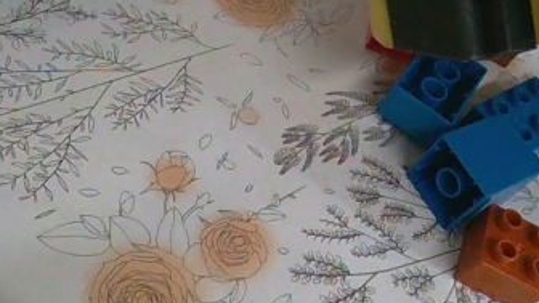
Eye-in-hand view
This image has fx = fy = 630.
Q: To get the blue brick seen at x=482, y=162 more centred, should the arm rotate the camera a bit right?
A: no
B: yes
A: B
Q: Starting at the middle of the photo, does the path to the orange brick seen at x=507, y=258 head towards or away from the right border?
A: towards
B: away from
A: A
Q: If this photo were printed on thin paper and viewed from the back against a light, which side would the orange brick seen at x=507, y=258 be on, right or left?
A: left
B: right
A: A
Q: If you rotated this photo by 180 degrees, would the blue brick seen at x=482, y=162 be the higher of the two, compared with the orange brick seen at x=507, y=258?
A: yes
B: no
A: B
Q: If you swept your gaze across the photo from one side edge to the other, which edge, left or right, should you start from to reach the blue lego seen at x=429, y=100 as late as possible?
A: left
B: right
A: A
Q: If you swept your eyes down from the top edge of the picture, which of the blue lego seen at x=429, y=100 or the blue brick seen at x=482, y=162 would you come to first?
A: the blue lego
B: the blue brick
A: A
